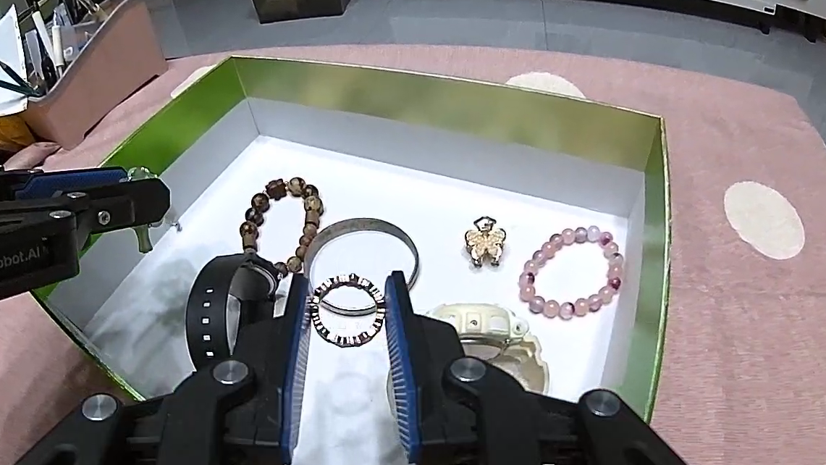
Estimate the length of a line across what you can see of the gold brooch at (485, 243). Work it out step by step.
Physical size ≈ 2.3 cm
Opposite edges: (485, 216), (485, 261)
Size in the image = 261 - 216 = 45 px
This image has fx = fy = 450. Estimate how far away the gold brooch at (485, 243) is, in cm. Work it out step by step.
Depth = focal length × physical size / size in the image = 450 × 2.3 / 45 = 23.0 cm
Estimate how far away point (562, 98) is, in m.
0.200
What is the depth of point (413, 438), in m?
0.065
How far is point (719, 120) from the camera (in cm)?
26.7
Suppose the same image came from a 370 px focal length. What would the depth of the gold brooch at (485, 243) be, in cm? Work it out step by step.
Depth = focal length × physical size / size in the image = 370 × 2.3 / 45 = 18.9 cm
